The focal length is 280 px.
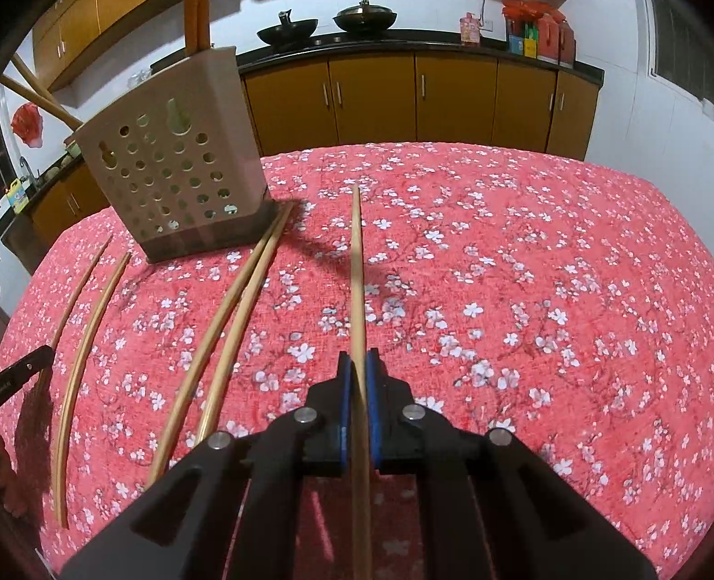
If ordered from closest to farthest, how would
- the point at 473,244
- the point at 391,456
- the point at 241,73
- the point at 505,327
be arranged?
the point at 391,456, the point at 505,327, the point at 473,244, the point at 241,73

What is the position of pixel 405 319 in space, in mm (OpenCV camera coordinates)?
(25, 16, 145)

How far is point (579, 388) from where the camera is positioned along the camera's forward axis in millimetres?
103

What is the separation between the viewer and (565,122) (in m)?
1.042

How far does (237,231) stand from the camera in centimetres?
19.5

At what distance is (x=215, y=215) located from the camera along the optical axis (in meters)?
0.181

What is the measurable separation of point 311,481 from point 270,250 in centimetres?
14.5

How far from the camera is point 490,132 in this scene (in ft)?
3.817

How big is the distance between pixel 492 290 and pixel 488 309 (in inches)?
0.61

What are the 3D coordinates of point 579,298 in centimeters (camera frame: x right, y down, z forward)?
(14.4, 0.5, 13.9)

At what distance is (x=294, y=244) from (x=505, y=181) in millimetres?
212

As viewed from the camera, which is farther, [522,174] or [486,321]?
[522,174]

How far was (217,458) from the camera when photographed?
0.057 metres

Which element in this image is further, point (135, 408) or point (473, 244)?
point (473, 244)

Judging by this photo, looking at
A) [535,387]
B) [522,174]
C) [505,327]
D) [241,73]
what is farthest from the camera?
[241,73]

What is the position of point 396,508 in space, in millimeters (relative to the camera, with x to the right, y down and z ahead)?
(16, 87, 86)

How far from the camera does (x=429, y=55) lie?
88.2 cm

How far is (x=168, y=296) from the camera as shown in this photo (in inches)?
6.83

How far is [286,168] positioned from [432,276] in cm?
20.9

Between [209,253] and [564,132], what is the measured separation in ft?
5.980

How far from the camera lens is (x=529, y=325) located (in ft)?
0.434

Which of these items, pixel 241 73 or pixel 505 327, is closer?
pixel 505 327

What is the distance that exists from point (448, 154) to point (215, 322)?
28.5 centimetres
